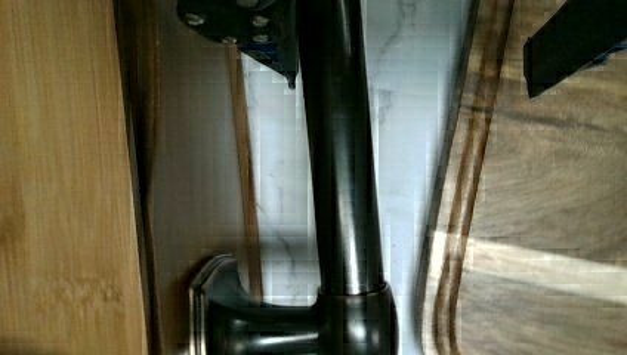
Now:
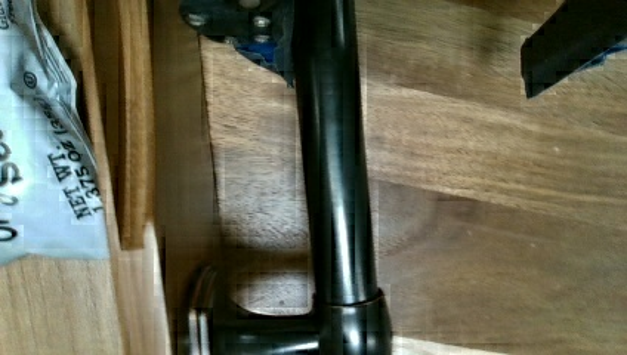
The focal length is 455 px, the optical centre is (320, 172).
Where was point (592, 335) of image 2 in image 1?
out of view
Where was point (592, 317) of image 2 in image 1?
out of view
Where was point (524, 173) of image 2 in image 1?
out of view
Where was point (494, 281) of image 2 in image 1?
out of view
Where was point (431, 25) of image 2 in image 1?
out of view
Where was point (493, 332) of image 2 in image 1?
out of view
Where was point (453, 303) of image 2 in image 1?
out of view
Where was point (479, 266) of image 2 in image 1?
out of view
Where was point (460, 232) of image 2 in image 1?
out of view
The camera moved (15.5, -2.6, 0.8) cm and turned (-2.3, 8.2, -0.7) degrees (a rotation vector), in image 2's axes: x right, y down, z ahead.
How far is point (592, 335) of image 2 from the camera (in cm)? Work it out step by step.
Match in image 1: out of view, so can't triangulate
Depth ≈ 23.1 cm
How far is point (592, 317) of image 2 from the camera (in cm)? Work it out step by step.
Match in image 1: out of view, so can't triangulate
Depth ≈ 23.1 cm
